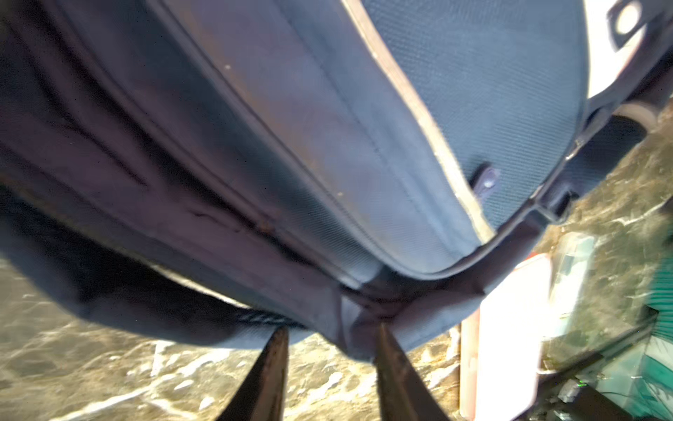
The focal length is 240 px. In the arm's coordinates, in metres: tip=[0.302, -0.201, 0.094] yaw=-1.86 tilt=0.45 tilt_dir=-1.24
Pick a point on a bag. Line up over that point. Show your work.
Bag: pixel (326, 162)
Where the gripper would land: (320, 324)
Error right in the picture ≈ 0.005 m
Error up in the picture ≈ 0.065 m
Picture right, in the arm's axes = (cos(yaw), sin(yaw)) = (cos(-1.86), sin(-1.86)) = (-0.285, -0.958)
Picture up, in the arm's axes = (-sin(yaw), cos(yaw)) = (0.958, -0.285)
Move = error right · picture right + error up · picture up = 0.005 · (-0.285, -0.958) + 0.065 · (0.958, -0.285) = (0.061, -0.023) m
Target = tip + move = (0.302, -0.201) + (0.061, -0.023) = (0.363, -0.224) m
Length of the move = √(0.061² + (-0.023)²) = 0.065 m
Lined up before the move (within 0.02 m)? 0.065 ≥ 0.02, so no
